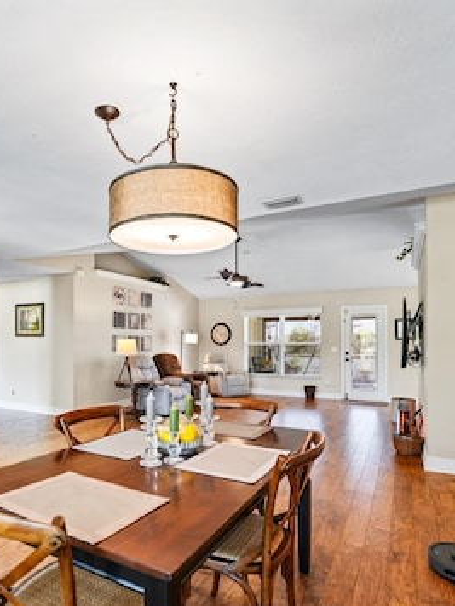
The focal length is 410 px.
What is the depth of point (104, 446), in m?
2.016
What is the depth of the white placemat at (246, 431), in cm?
230.3
